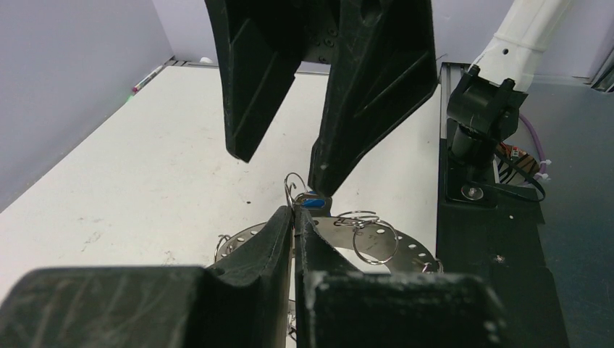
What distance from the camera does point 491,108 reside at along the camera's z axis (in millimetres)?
394

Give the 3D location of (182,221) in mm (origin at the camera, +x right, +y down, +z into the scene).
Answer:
(-191, 67, 485)

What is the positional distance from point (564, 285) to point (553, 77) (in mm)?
496

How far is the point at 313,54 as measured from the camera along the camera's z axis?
187 mm

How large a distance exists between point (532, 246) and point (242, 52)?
434mm

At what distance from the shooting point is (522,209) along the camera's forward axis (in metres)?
0.44

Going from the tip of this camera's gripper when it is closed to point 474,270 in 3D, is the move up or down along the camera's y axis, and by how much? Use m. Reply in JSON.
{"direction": "down", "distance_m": 0.098}

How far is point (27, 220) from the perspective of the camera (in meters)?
0.52

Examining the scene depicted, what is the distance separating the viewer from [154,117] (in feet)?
2.27

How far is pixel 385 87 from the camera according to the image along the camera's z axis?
0.459 ft

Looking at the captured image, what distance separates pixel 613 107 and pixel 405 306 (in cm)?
79.2

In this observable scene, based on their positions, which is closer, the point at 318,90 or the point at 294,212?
the point at 294,212

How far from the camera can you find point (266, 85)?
0.573 ft

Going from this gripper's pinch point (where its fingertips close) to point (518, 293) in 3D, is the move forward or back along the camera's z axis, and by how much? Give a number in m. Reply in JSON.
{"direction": "forward", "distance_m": 0.213}

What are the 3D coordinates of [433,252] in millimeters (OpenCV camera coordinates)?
(168, 98, 410)

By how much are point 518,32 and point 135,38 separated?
82.7 centimetres

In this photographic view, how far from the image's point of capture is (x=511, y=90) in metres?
0.38

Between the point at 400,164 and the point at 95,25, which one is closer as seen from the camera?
the point at 400,164

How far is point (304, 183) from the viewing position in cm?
50.9

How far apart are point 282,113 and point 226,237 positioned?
305mm

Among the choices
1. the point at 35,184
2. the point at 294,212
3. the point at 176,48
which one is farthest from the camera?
the point at 176,48

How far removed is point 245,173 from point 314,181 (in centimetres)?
41.8

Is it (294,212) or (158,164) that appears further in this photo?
(158,164)

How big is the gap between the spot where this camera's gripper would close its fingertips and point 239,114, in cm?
6.1

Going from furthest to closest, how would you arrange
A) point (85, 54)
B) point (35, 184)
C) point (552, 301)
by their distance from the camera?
point (85, 54) > point (35, 184) > point (552, 301)

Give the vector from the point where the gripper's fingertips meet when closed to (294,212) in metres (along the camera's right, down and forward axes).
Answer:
(0.000, -0.001, -0.002)

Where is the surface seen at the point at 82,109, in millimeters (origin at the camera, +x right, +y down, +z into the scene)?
(-497, -152, 693)
